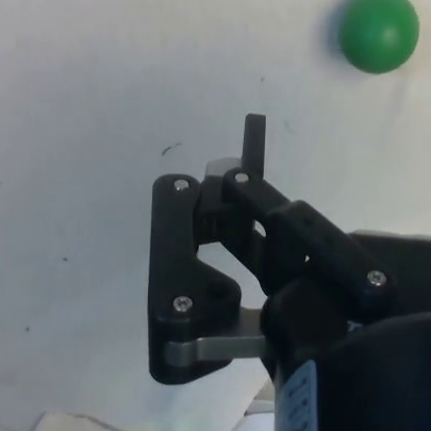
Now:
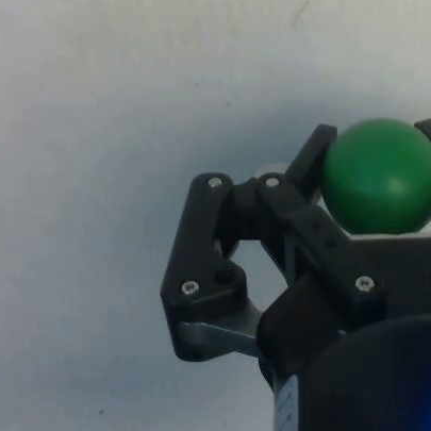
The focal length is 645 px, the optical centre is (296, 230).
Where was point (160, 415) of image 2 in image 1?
[121, 271]
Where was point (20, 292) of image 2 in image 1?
[23, 122]
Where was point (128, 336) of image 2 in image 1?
[111, 185]
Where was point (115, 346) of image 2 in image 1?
[97, 193]
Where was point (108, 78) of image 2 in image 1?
out of view
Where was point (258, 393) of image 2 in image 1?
[215, 263]
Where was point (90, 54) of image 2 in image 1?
out of view
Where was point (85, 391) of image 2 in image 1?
[58, 234]
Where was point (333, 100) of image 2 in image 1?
out of view
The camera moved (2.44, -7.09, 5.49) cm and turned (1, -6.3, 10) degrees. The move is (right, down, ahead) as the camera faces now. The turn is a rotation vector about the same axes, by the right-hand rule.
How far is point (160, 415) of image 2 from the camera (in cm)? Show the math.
Match in image 1: (121, 271)
Lens distortion: small
Corrected for the turn = (121, 271) rotated by (-1, 6.3, -10) degrees = (205, 304)
Shift in y = 304 - 415 = -111 px
Pixels from centre = 304 - 230 = 74 px
Depth = (focal length * move down - pixels from centre * move ahead) / shift = (645 * (-7.09) - 74 * 5.49) / (-111) = (-4573.05 - 406.26) / (-111) = -4979.31 / (-111) = 44.9 cm
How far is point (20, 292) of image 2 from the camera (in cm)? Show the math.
Match in image 1: (23, 122)
Lens distortion: small
Corrected for the turn = (23, 122) rotated by (-1, 6.3, -10) degrees = (91, 178)
Shift in y = 178 - 292 = -114 px
Pixels from centre = 178 - 230 = -52 px
Depth = (focal length * move down - pixels from centre * move ahead) / shift = (645 * (-7.09) - (-52) * 5.49) / (-114) = (-4573.05 - (-285.48)) / (-114) = -4287.57 / (-114) = 37.6 cm
